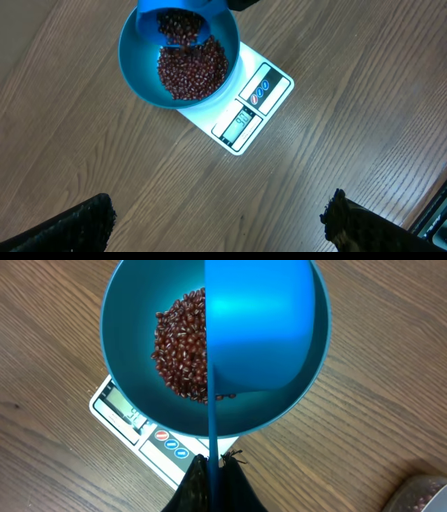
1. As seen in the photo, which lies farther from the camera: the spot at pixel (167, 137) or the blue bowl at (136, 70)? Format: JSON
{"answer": "spot at pixel (167, 137)"}
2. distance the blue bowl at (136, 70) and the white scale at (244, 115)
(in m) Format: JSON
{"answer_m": 0.18}
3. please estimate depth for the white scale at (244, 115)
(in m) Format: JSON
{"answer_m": 0.36}
